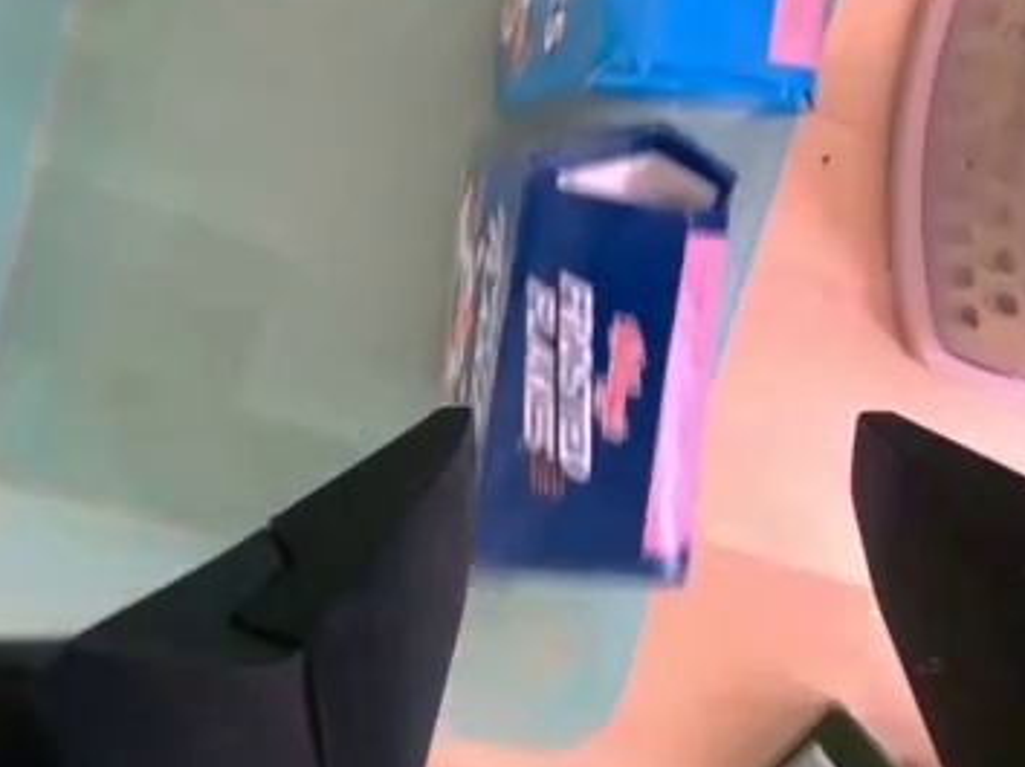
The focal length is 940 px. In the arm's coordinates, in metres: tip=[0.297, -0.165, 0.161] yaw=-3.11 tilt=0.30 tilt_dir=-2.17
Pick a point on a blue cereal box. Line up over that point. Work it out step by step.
Blue cereal box: pixel (595, 212)
Where the gripper would land: (601, 370)
Offset right in the picture ≈ 0.000 m
Offset up in the picture ≈ 0.026 m
Picture right, in the arm's axes = (cos(yaw), sin(yaw)) = (cos(-3.11), sin(-3.11)) = (-1.000, -0.032)
Picture up, in the arm's axes = (-sin(yaw), cos(yaw)) = (0.032, -1.000)
Move = offset right · picture right + offset up · picture up = 0.000 · (-1.000, -0.032) + 0.026 · (0.032, -1.000) = (0.001, -0.026) m
New position = tip + move = (0.297, -0.165) + (0.001, -0.026) = (0.298, -0.191) m
Length of the move = √(0.001² + (-0.026)²) = 0.026 m
Lined up before the move (within 0.02 m)? 0.026 ≥ 0.02, so no
